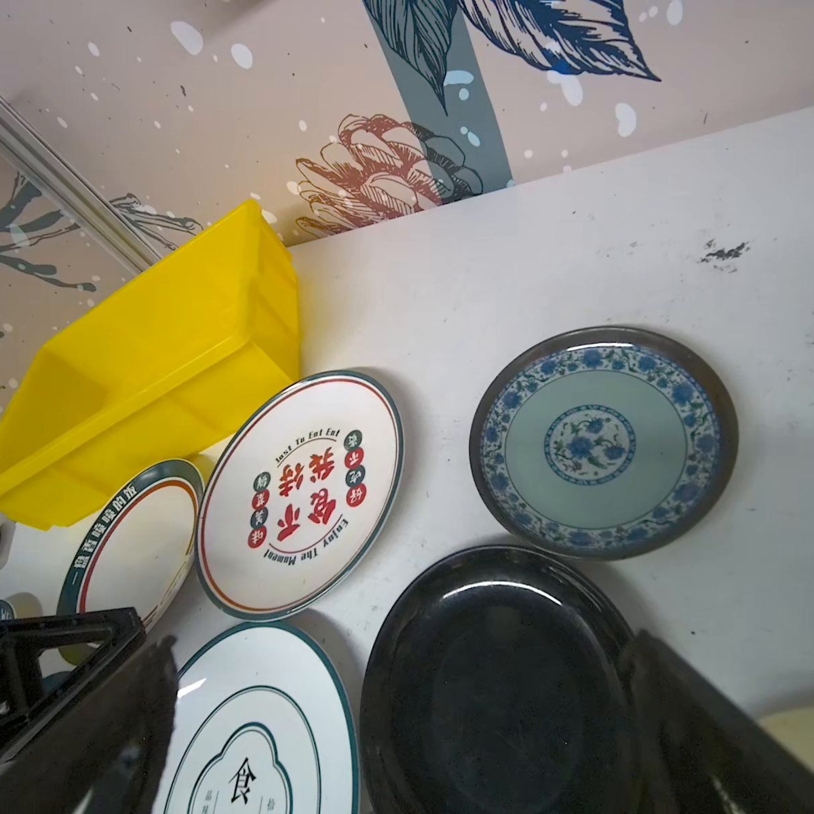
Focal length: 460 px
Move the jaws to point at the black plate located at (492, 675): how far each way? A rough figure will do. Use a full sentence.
The planar move that aligns the end effector with the black plate located at (492, 675) is 45 mm right and 143 mm down.
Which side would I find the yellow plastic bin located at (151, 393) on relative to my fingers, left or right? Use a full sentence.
The side of the gripper that the yellow plastic bin located at (151, 393) is on is the left.
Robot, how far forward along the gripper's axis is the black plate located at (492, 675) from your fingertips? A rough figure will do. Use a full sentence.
For the fingertips to be even with the black plate located at (492, 675), the arm must advance 95 mm.
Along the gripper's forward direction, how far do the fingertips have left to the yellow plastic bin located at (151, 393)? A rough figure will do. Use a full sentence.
The axial distance from the jaws to the yellow plastic bin located at (151, 393) is 307 mm.
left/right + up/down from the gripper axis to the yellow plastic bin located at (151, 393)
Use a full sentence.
To center the yellow plastic bin located at (151, 393) on the tool axis, the gripper moves 233 mm left and 89 mm down.
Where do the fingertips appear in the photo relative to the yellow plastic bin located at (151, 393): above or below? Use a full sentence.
The fingertips appear below the yellow plastic bin located at (151, 393) in the photo.
